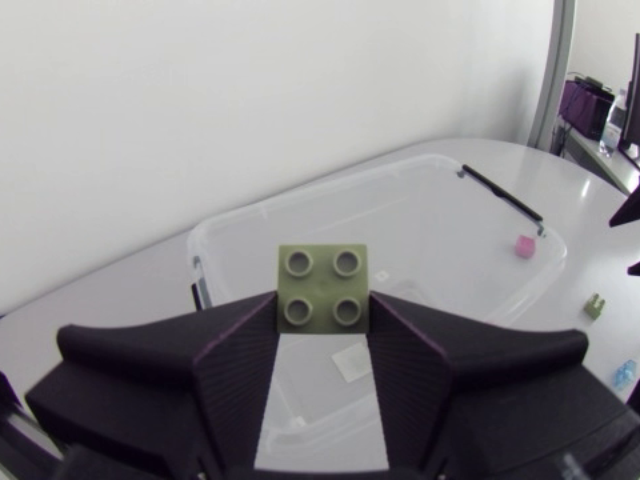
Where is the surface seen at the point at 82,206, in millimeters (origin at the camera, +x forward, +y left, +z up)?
(368, 376, 45)

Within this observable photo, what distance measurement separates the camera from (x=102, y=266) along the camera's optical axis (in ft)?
1.45

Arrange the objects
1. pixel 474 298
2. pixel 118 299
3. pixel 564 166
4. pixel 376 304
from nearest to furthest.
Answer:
pixel 376 304
pixel 474 298
pixel 118 299
pixel 564 166

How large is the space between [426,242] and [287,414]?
261 millimetres

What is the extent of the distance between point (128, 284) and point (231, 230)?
0.965ft

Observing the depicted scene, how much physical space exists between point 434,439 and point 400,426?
0.02 metres

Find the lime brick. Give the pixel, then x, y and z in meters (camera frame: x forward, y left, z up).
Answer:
(323, 286), at (0.099, -0.001, -0.015)

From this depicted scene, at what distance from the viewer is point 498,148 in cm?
73.0

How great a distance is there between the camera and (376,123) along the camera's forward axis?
0.64m

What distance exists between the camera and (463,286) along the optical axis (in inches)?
13.26

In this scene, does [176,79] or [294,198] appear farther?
[176,79]

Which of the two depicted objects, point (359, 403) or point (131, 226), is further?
point (131, 226)

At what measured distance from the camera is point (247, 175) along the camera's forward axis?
0.53m

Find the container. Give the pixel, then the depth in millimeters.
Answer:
(230, 232), 246 millimeters

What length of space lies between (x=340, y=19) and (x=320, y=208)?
392 mm

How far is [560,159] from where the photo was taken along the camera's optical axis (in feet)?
2.29

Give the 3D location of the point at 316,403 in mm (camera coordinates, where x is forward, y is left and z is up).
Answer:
(292, 4, -176)

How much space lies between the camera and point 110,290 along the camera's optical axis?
0.40 metres

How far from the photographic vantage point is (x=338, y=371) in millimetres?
319
